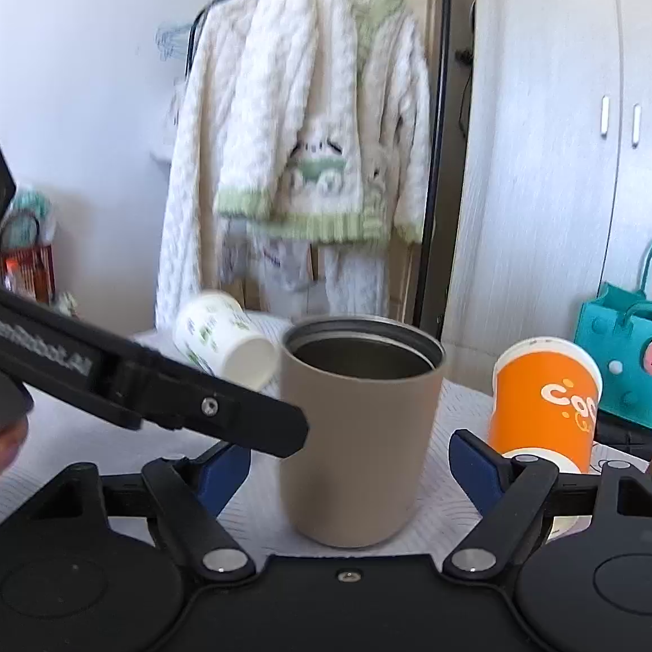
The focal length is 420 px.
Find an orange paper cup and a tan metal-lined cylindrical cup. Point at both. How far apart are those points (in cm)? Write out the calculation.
Orange paper cup: pixel (547, 384), depth ≈ 24.5 cm
Tan metal-lined cylindrical cup: pixel (375, 356), depth ≈ 19.8 cm
Offset across the image ≈ 11.5 cm
Depth offset = 24.5 − 19.8 = 4.7 cm
Total distance = √(offset across the image² + depth offset²) = √(11.5² + 4.7²) = 12.4 cm
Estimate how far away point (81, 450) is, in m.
0.237
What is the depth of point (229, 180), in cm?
68.3
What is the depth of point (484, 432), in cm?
31.3
